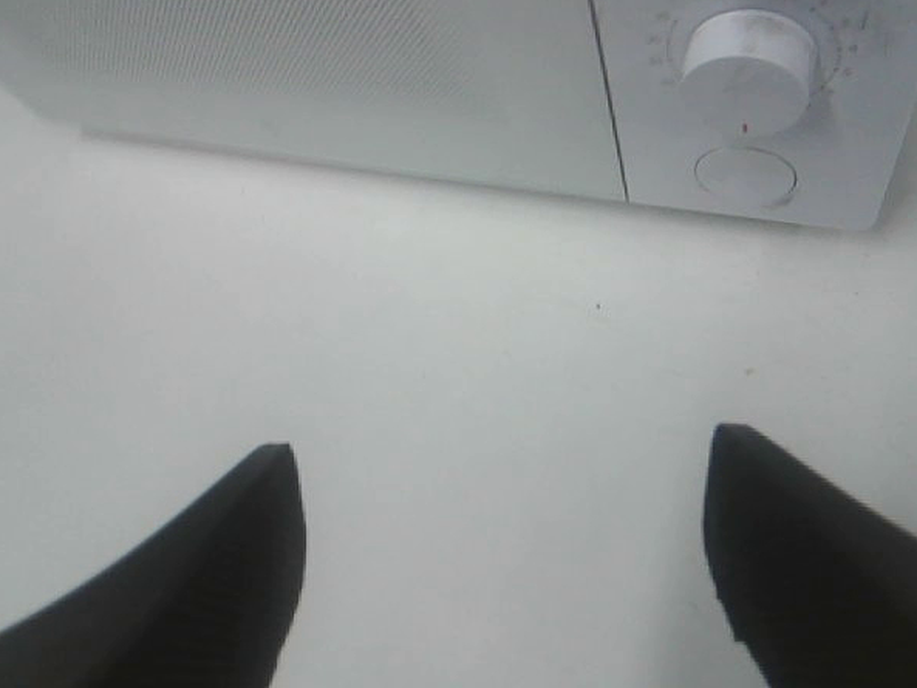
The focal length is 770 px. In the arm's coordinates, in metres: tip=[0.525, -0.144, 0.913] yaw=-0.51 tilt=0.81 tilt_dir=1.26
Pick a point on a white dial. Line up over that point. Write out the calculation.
White dial: at (750, 61)
Where the gripper would land: (578, 574)
Error right in the image ~ 0.065 m
Error up in the image ~ 0.124 m
Image right, in the arm's axes = (cos(yaw), sin(yaw)) = (cos(-0.51), sin(-0.51)) = (0.873, -0.488)
Image up, in the arm's axes = (-sin(yaw), cos(yaw)) = (0.488, 0.873)
Move = error right * image right + error up * image up = 0.065 * (0.873, -0.488) + 0.124 * (0.488, 0.873) = (0.117, 0.077) m
Target = tip + move = (0.525, -0.144) + (0.117, 0.077) = (0.642, -0.067) m
Distance to move = sqrt(0.117**2 + 0.077**2) = 0.140 m
Lined up before the move (within 0.02 m)? 0.140 >= 0.02, so no
